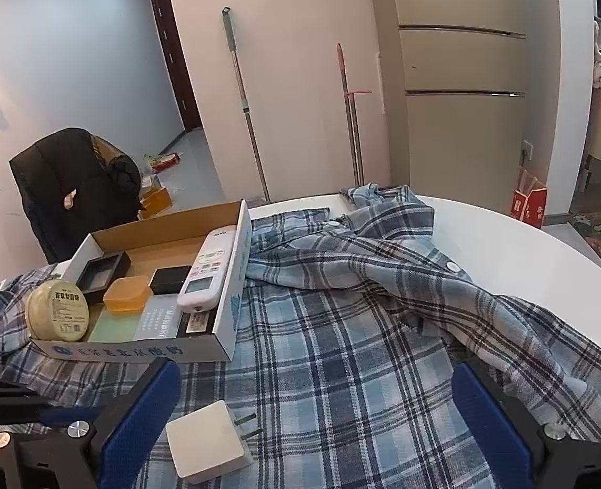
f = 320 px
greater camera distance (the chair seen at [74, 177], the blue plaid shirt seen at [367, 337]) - The chair
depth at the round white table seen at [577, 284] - 23.3 cm
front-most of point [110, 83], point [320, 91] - Point [320, 91]
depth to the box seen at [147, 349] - 23.6 cm
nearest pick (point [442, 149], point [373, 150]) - Point [442, 149]
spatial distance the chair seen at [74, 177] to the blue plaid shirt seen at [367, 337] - 149.6 cm
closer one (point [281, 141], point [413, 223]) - Point [413, 223]
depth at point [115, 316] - 29.5 cm
